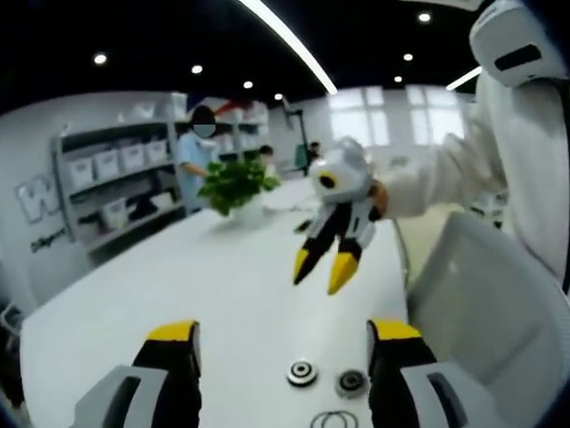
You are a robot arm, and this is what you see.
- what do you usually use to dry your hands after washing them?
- a towel
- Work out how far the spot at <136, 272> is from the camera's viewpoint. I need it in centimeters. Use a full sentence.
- The spot at <136, 272> lies at roughly 62.1 centimeters from the camera.
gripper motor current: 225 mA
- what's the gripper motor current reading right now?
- 225 mA
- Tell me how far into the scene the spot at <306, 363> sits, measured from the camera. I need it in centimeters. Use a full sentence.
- From the lens, the spot at <306, 363> is about 23.8 centimeters away.
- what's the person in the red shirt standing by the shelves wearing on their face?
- the person by the shelves is actually in a light blue top, and they're wearing a face mask.
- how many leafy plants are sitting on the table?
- there's one leafy plant on the table.
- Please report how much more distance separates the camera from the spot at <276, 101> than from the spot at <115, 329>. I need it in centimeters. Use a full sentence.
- From the viewpoint, the spot at <276, 101> is farther than the spot at <115, 329> by approximately 459.0 centimeters.
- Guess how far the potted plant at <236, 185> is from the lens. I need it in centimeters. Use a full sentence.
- The range from the camera to the potted plant at <236, 185> is 84.1 centimeters.
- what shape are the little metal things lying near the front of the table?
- round, like small discs
